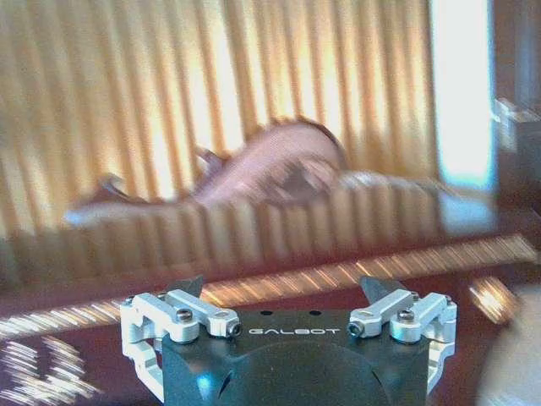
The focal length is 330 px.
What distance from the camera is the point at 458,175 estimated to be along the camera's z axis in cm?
204.4

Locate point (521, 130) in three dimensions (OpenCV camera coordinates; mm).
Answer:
(1285, -377, 1659)

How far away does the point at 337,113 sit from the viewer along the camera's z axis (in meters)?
2.529

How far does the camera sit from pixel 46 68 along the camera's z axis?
7.434 feet

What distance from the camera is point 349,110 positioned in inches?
99.72

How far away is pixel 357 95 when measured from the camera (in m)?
2.521

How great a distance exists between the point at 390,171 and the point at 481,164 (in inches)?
32.37

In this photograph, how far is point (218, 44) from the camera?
2.340 m

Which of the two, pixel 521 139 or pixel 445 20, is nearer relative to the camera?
pixel 521 139

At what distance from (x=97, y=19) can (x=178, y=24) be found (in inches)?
21.54

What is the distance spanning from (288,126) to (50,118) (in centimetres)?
170.5

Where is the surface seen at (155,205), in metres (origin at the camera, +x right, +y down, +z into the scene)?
(-0.637, 0.004, 1.897)

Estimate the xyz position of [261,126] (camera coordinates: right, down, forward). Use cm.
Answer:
(-4.0, -58.7, 246.9)

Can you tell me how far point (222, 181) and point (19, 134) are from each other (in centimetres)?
157.7

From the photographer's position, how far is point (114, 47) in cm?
228.7

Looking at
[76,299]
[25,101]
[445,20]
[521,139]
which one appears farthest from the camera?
[25,101]

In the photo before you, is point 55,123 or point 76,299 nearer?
point 76,299

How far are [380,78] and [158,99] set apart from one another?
166.7 cm

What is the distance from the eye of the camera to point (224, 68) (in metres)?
2.357

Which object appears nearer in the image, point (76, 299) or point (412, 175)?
point (76, 299)

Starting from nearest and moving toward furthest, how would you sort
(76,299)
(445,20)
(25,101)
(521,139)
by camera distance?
(76,299)
(521,139)
(445,20)
(25,101)

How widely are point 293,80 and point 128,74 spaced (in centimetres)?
118.4

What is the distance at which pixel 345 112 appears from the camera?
2533mm
